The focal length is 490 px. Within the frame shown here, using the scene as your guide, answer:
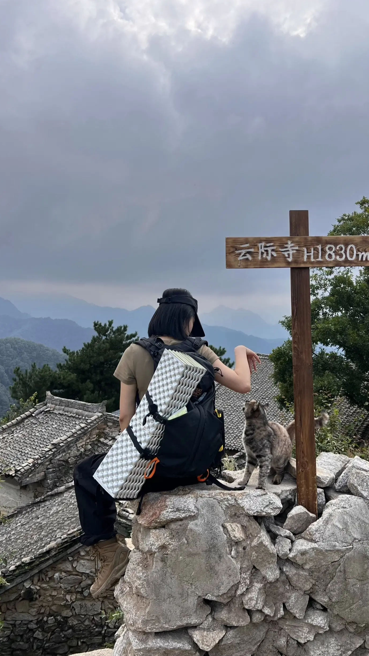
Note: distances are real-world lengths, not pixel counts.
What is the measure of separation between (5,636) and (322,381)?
9.27m

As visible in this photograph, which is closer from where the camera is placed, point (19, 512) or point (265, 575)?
point (265, 575)

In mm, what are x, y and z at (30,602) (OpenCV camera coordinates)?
(-2938, 5236, 9251)

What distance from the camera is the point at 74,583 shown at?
9.16m

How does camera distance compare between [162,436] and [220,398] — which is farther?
[220,398]

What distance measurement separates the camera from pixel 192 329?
3.60 meters

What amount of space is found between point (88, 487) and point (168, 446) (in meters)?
0.71

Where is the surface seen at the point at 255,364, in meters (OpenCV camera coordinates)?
(0.55, 0.28, 3.76)

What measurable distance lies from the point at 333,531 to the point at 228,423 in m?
17.5

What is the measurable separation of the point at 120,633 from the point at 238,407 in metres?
18.3

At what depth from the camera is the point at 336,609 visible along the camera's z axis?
11.7 feet

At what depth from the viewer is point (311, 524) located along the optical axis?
3651 millimetres

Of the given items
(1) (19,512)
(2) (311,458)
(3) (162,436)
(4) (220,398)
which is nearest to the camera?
(3) (162,436)

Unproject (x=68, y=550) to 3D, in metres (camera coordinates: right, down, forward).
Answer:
(-2.15, 4.14, 9.04)

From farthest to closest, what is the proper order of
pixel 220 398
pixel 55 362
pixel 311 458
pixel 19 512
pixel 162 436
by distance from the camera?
1. pixel 55 362
2. pixel 220 398
3. pixel 19 512
4. pixel 311 458
5. pixel 162 436

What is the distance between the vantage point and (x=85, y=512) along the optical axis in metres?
3.42

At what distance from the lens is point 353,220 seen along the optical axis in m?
15.5

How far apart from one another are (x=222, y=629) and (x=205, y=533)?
2.30ft

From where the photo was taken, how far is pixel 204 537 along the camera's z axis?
3.38m

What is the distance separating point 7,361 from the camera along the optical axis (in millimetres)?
73855

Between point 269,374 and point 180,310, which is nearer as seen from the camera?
point 180,310

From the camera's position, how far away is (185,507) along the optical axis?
336 cm

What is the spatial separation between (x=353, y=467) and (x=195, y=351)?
173 cm
